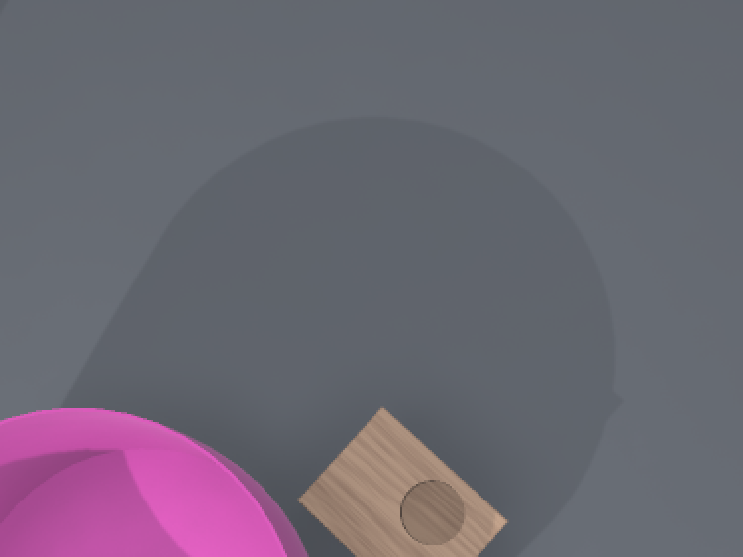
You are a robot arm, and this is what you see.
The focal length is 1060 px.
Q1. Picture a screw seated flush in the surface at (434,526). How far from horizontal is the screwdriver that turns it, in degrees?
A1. 90°

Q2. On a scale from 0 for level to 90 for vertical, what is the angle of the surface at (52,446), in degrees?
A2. 84°

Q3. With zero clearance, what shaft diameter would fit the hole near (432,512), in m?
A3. 0.026 m

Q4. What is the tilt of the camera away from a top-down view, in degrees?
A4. 15°

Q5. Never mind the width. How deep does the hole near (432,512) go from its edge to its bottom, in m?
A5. 0.011 m

